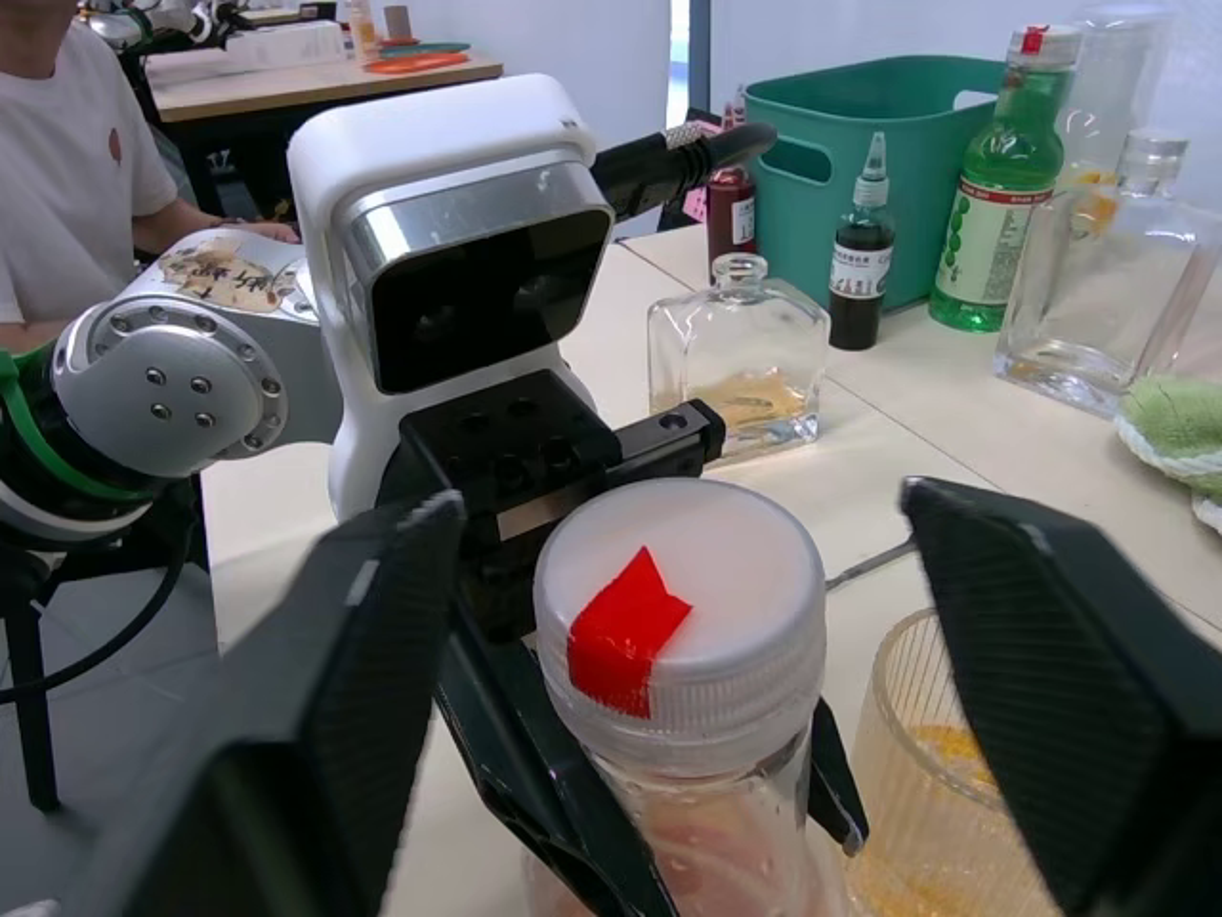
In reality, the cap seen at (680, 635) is 4cm wide.
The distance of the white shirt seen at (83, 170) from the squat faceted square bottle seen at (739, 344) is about 91cm.
